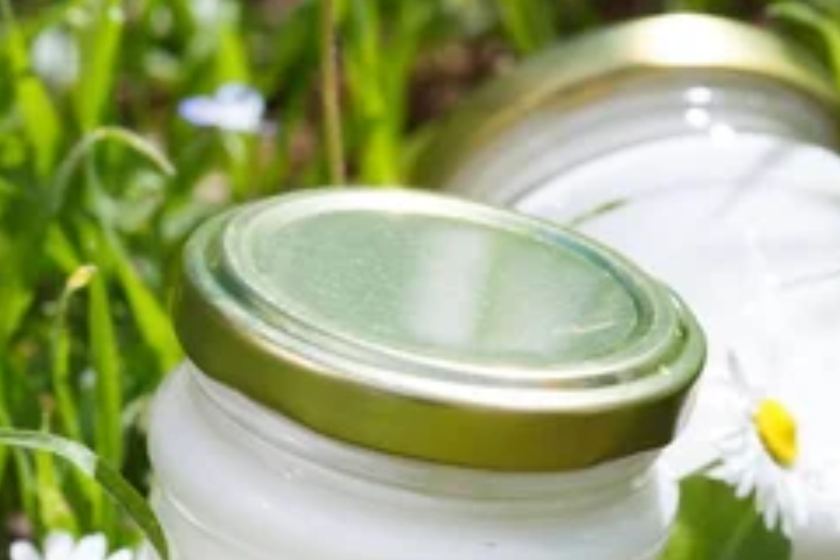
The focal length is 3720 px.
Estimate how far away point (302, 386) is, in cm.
41.8
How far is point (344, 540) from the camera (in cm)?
42.2
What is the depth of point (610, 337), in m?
0.43
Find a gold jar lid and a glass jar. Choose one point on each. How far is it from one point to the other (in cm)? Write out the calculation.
Gold jar lid: pixel (435, 330), depth ~ 43.0 cm
Glass jar: pixel (390, 533), depth ~ 42.3 cm
Gap in the image plane ~ 2.4 cm
Depth gap = 43.0 - 42.3 = 0.7 cm
Straight-line distance = sqrt(gap in the image plane**2 + depth gap**2) = sqrt(2.4**2 + 0.7**2) = 2.5 cm
